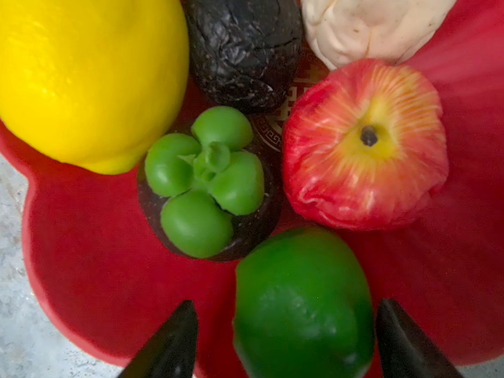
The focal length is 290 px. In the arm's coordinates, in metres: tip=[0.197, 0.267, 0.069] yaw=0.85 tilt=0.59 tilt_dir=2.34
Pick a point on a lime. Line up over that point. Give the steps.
Lime: pixel (301, 321)
Spot straight below the gripper: (284, 316)
Gap right in the image ≈ 0.005 m
Gap up in the image ≈ 0.004 m
Image right, in the arm's axes = (cos(yaw), sin(yaw)) = (cos(0.85), sin(0.85)) = (0.660, 0.751)
Image up, in the arm's axes = (-sin(yaw), cos(yaw)) = (-0.751, 0.660)
Move = gap right × image right + gap up × image up = 0.005 × (0.660, 0.751) + 0.004 × (-0.751, 0.660) = (0.000, 0.006) m
New position = tip + move = (0.197, 0.267) + (0.000, 0.006) = (0.197, 0.273) m
Length of the move = √(0.000² + 0.006²) = 0.006 m
Lined up to begin with (within 0.02 m)? 0.006 < 0.02, so yes
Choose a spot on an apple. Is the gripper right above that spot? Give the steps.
Apple: pixel (363, 147)
Spot straight below the gripper: (284, 316)
Gap right in the image ≈ 0.027 m
Gap up in the image ≈ 0.053 m
Image right, in the arm's axes = (cos(yaw), sin(yaw)) = (cos(0.85), sin(0.85)) = (0.660, 0.751)
Image up, in the arm's axes = (-sin(yaw), cos(yaw)) = (-0.751, 0.660)
Move = gap right × image right + gap up × image up = 0.027 × (0.660, 0.751) + 0.053 × (-0.751, 0.660) = (-0.022, 0.055) m
New position = tip + move = (0.197, 0.267) + (-0.022, 0.055) = (0.175, 0.322) m
Length of the move = √((-0.022)² + 0.055²) = 0.059 m
Lined up (within 0.02 m)? 0.059 ≥ 0.02, so no
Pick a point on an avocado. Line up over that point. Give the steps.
Avocado: pixel (241, 28)
Spot straight below the gripper: (284, 316)
Gap right in the image ≈ -0.017 m
Gap up in the image ≈ 0.097 m
Image right, in the arm's axes = (cos(yaw), sin(yaw)) = (cos(0.85), sin(0.85)) = (0.660, 0.751)
Image up, in the arm's axes = (-sin(yaw), cos(yaw)) = (-0.751, 0.660)
Move = gap right × image right + gap up × image up = -0.017 × (0.660, 0.751) + 0.097 × (-0.751, 0.660) = (-0.084, 0.051) m
New position = tip + move = (0.197, 0.267) + (-0.084, 0.051) = (0.113, 0.318) m
Length of the move = √((-0.084)² + 0.051²) = 0.098 m
Lined up to begin with (within 0.02 m)? 0.098 ≥ 0.02, so no
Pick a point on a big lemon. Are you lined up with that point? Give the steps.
Big lemon: pixel (73, 32)
Spot straight below the gripper: (284, 316)
Gap right in the image ≈ -0.066 m
Gap up in the image ≈ 0.082 m
Image right, in the arm's axes = (cos(yaw), sin(yaw)) = (cos(0.85), sin(0.85)) = (0.660, 0.751)
Image up, in the arm's axes = (-sin(yaw), cos(yaw)) = (-0.751, 0.660)
Move = gap right × image right + gap up × image up = -0.066 × (0.660, 0.751) + 0.082 × (-0.751, 0.660) = (-0.105, 0.005) m
New position = tip + move = (0.197, 0.267) + (-0.105, 0.005) = (0.092, 0.272) m
Length of the move = √((-0.105)² + 0.005²) = 0.105 m
Lined up (within 0.02 m)? 0.105 ≥ 0.02, so no
